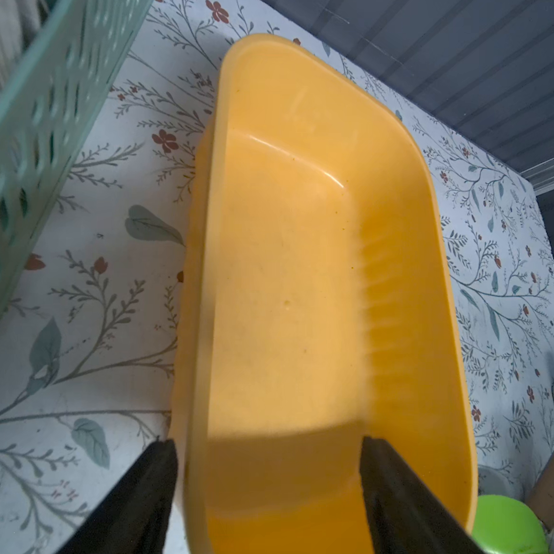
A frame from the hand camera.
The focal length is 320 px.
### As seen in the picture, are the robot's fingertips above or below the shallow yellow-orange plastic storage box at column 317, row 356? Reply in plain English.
In the picture, the robot's fingertips are below the shallow yellow-orange plastic storage box at column 317, row 356.

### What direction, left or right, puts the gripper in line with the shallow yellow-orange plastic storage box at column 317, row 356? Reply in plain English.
The answer is right.

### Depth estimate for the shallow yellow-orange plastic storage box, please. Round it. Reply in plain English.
21 centimeters, roughly.

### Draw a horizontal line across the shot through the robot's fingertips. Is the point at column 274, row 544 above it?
No.

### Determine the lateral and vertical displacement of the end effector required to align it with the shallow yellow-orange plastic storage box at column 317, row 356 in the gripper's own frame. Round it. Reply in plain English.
Shift 4 centimeters right and 5 centimeters down.

